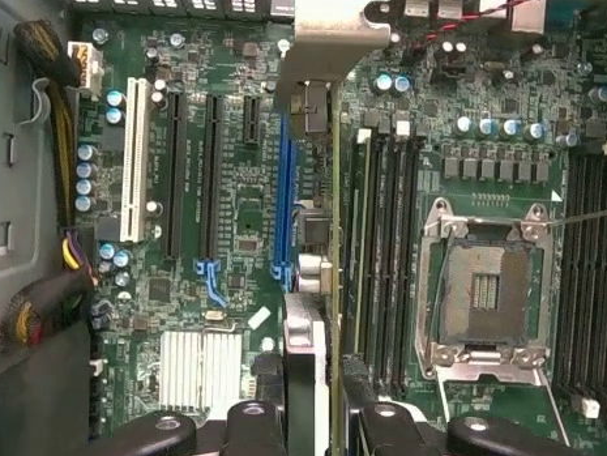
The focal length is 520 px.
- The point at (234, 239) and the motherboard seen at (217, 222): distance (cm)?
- 1.3 cm.
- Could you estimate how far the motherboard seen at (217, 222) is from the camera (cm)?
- 27.8 cm.
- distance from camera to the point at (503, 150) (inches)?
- 11.5 in.
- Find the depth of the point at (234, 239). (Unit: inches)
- 11.1 in.
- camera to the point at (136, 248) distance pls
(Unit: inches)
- 10.9 in.
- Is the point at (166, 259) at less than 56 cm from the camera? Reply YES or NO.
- YES.
